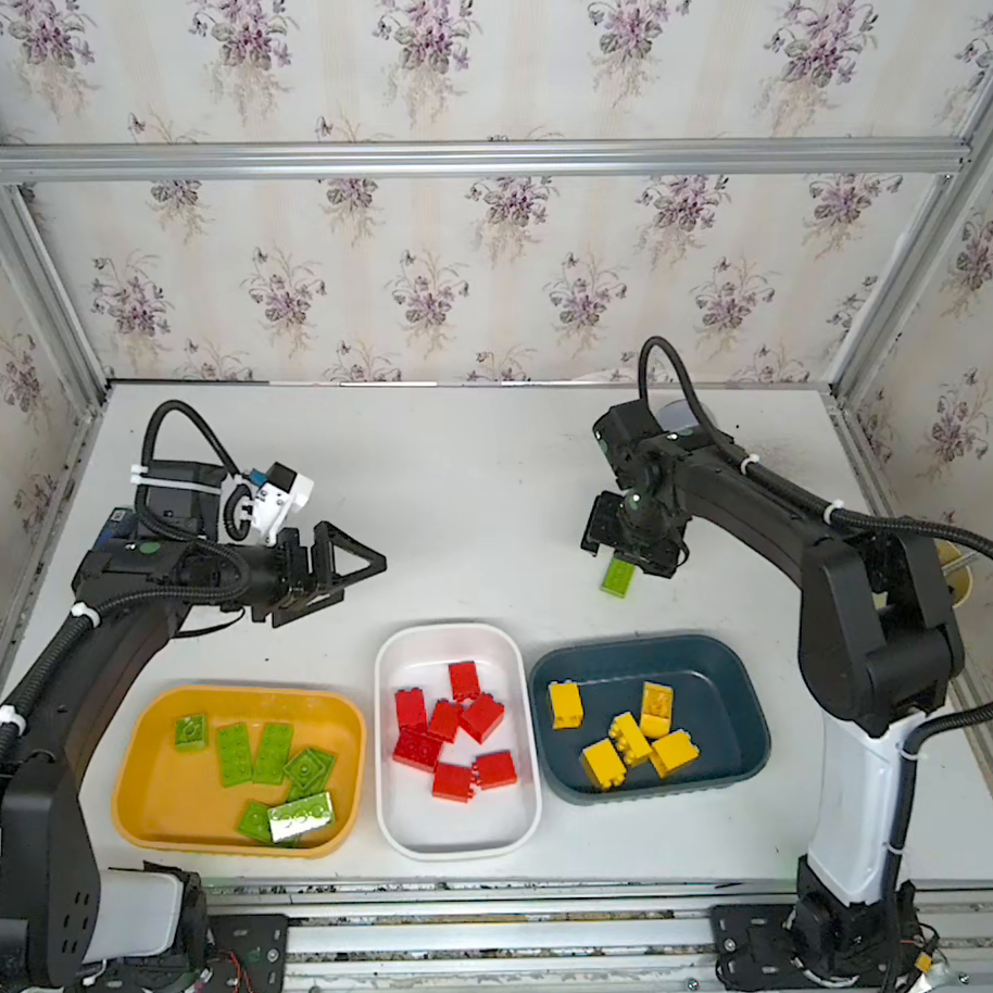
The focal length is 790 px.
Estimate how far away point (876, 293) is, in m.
1.170
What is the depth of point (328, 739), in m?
0.878
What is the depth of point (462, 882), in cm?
80.9
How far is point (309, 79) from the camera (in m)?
0.967
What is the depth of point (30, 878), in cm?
41.1
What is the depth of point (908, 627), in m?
0.554
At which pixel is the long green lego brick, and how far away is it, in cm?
(235, 741), 86.6 cm
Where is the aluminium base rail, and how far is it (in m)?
(568, 991), 0.733 m
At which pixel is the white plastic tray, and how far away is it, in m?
(457, 701), 0.899 m
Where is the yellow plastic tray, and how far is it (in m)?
(170, 797), 0.833 m
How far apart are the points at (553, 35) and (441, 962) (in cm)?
100.0
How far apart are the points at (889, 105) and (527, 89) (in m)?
0.444
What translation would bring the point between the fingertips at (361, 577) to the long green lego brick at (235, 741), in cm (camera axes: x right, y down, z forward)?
-14.5, 18.8, 6.4
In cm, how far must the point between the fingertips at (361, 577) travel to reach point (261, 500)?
12.6
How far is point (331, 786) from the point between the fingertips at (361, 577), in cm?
23.2
